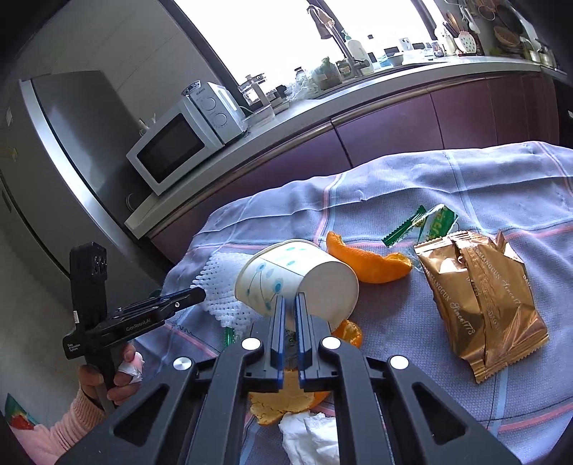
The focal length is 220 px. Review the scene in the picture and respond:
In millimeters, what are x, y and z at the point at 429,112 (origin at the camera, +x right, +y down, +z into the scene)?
(424, -406, 463)

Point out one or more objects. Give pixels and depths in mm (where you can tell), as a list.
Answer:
- green wrapper [423,224]: 154 mm
- gold snack bag [480,297]
- crumpled tissue [308,436]

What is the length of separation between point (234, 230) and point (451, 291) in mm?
312

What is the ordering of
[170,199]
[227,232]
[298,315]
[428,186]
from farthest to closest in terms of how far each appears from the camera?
[170,199]
[227,232]
[428,186]
[298,315]

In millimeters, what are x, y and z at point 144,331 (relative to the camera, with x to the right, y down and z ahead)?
(-131, 76, 158)

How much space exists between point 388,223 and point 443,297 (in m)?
0.108

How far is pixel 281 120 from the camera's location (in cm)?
55.6

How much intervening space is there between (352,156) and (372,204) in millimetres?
402

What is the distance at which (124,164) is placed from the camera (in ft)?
2.332

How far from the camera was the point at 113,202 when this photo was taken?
61.5cm

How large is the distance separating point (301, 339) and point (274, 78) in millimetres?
1242

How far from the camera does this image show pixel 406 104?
45.6cm

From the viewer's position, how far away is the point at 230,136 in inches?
27.19

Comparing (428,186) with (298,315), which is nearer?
(298,315)

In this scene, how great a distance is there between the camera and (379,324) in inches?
5.64

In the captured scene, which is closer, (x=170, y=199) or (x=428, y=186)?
(x=428, y=186)

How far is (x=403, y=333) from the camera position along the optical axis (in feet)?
0.422

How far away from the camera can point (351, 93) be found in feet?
1.475
